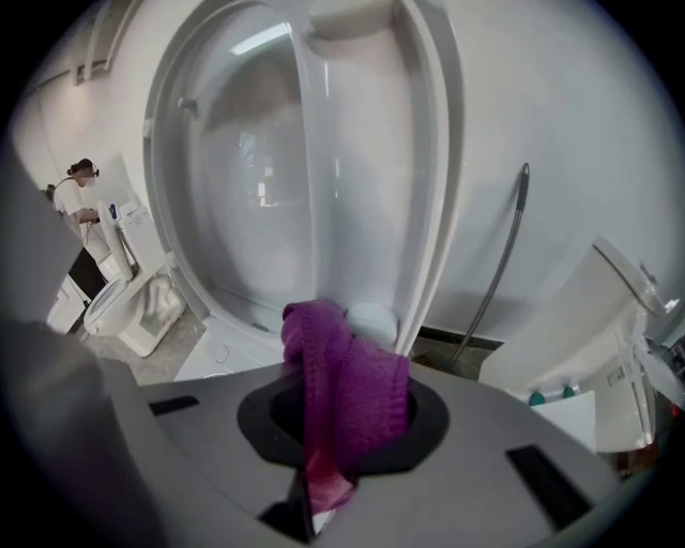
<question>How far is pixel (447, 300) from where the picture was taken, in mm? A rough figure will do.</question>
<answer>It's 558 millimeters away.</answer>
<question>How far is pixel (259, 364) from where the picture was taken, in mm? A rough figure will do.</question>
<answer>Estimated at 247 millimeters.</answer>
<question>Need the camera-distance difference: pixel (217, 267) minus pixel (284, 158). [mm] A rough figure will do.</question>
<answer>126 millimeters behind.</answer>
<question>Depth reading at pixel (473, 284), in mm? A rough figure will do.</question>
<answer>Roughly 475 millimeters.</answer>
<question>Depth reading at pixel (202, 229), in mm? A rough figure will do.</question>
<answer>Approximately 222 millimeters.</answer>
